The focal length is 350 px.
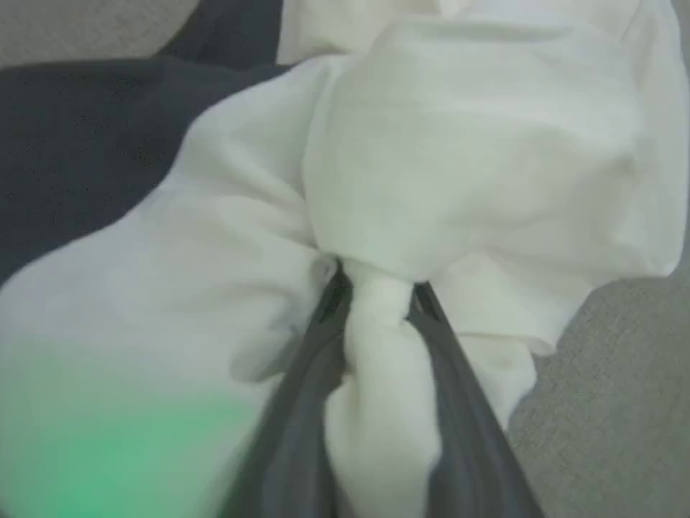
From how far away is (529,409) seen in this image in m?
0.136

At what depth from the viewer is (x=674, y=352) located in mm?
156

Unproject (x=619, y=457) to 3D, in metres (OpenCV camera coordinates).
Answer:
(0.119, 0.087, 0.144)

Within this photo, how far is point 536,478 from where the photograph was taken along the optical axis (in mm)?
135

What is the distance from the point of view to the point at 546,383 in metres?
0.139

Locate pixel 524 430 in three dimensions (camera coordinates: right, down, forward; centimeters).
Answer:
(7.1, 6.8, 13.5)

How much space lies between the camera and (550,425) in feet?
0.449

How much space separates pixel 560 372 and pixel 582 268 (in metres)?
0.056

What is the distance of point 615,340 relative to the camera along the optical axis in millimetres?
148

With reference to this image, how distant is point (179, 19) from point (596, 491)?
0.826 feet

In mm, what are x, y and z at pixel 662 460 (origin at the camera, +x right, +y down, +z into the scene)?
(147, 94, 150)

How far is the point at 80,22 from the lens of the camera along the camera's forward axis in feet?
0.397

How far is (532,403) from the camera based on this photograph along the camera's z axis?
13.6 centimetres

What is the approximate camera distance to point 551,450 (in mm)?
136
